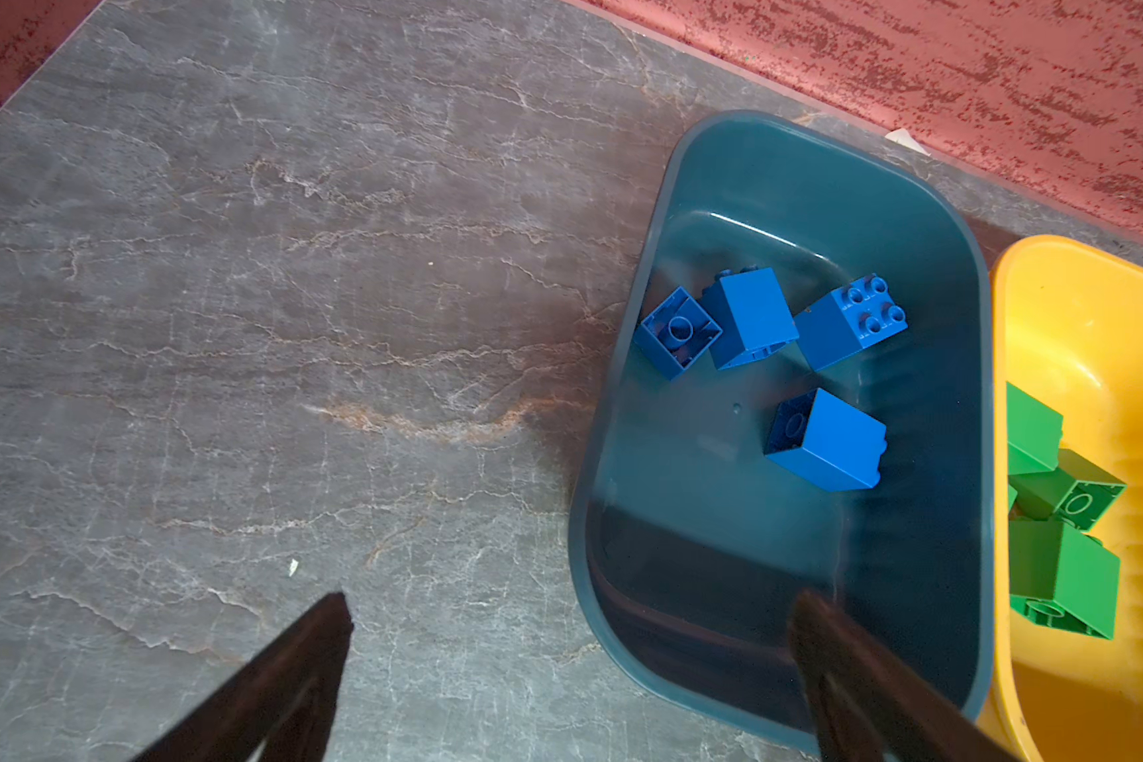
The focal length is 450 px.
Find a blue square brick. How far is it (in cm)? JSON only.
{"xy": [744, 300], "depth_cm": 22.8}
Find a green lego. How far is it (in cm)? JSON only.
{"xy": [1035, 424], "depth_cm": 23.1}
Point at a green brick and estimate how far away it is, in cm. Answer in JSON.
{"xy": [1066, 572], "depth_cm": 21.0}
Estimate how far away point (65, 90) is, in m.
0.243
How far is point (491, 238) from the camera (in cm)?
25.6
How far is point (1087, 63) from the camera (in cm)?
28.1
